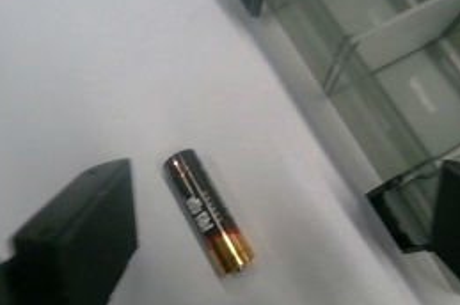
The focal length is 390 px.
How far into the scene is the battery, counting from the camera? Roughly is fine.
about 14 centimeters
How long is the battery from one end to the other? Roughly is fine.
about 5 centimeters
